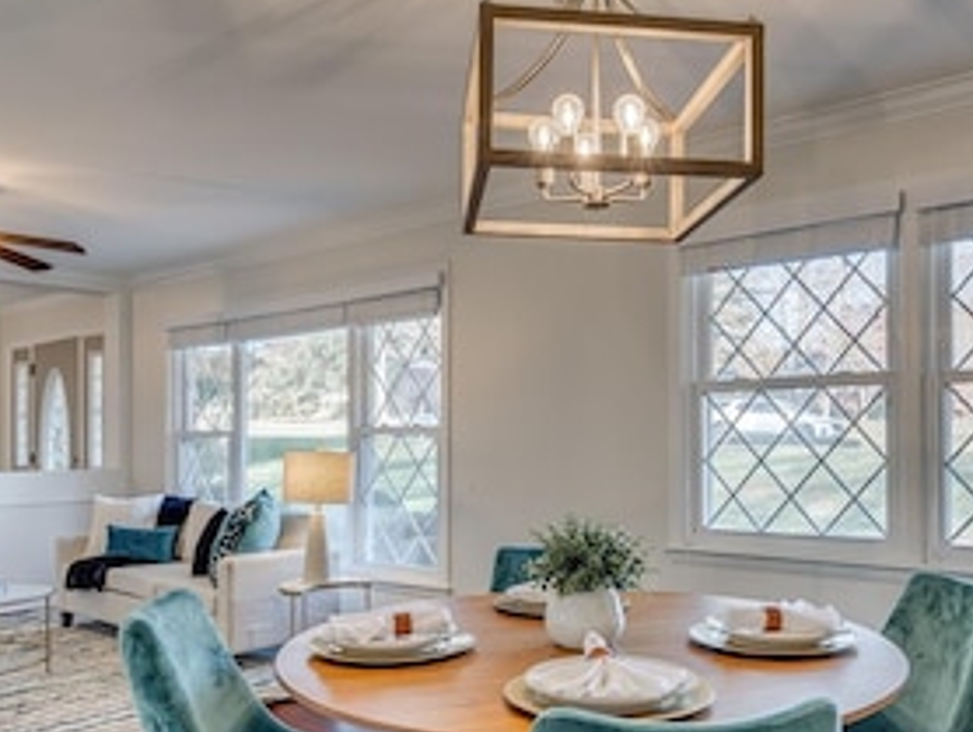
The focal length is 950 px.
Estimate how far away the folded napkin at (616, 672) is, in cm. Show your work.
Edge pixels: (526, 670), (697, 684)
Real span ≈ 27.3 cm
Span in pixels = √((697 − 526)² + (684 − 670)²) = 172 px
Depth = focal length × real span / span in pixels = 950 × 27.3 / 172 = 150.8 cm
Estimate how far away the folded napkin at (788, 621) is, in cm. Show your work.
Edge pixels: (716, 620), (843, 620)
Real span ≈ 26.7 cm
Span in pixels = 843 − 716 = 127 px
Depth = focal length × real span / span in pixels = 950 × 26.7 / 127 = 199.7 cm
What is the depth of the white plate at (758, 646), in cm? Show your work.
Edge pixels: (688, 637), (856, 644)
Real span ≈ 32.9 cm
Span in pixels = √((856 − 688)² + (644 − 637)²) = 168 px
Depth = focal length × real span / span in pixels = 950 × 32.9 / 168 = 186.0 cm
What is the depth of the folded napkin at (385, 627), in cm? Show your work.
Edge pixels: (313, 636), (453, 616)
Real span ≈ 29.0 cm
Span in pixels = √((453 − 313)² + (636 − 616)²) = 141 px
Depth = focal length × real span / span in pixels = 950 × 29.0 / 141 = 195.4 cm
